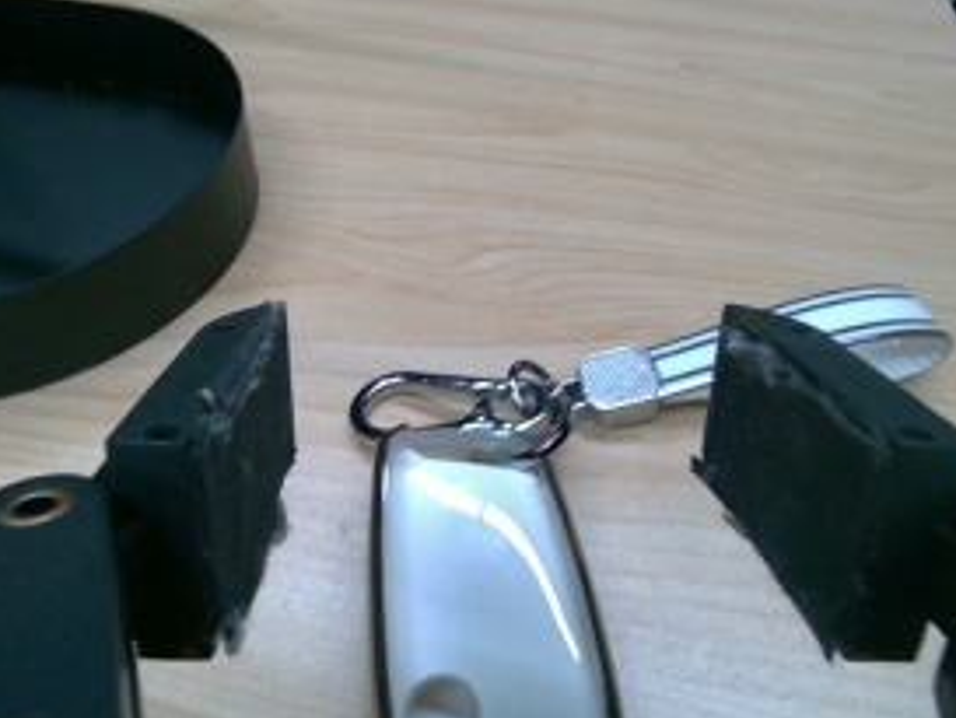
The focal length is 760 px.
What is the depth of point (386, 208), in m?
0.23
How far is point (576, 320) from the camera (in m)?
0.20
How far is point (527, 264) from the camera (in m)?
0.22
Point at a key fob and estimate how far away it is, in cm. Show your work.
Pixel: (488, 646)
Edge pixels: (377, 595), (587, 586)
Span in the image = sqrt((587 - 377)^2 + (595 - 586)^2) = 210 px
Actual span: about 3.7 cm
Distance from the camera = focal length * actual span / span in the image = 760 * 3.7 / 210 = 13.4 cm
